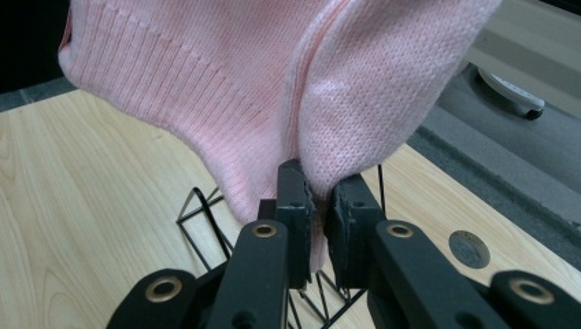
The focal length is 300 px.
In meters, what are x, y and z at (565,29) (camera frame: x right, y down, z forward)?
(0.874, -0.427, 0.942)

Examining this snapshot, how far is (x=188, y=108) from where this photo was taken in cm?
15.4

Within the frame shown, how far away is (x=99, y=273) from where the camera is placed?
0.303 meters

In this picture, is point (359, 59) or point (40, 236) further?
point (40, 236)

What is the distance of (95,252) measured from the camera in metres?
0.316

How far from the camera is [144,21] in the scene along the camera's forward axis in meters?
0.129

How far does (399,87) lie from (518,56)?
1.319m

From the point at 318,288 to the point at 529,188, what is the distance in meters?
1.300

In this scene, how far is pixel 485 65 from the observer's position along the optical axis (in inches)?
45.69

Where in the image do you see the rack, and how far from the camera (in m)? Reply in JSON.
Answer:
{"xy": [206, 215], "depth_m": 0.356}

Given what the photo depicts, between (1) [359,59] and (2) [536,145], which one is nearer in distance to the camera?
(1) [359,59]

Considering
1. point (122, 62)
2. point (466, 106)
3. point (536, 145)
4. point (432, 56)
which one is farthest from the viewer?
point (466, 106)

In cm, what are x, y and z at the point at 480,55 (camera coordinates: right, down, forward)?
(74.7, -42.6, 115.8)

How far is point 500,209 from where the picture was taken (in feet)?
3.696

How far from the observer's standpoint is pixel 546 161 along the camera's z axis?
1.314 meters

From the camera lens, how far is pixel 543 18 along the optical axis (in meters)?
0.970

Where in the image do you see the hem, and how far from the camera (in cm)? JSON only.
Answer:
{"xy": [308, 137], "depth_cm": 9.2}

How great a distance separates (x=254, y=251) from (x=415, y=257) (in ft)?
0.109

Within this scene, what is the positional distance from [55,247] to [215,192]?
0.177 metres
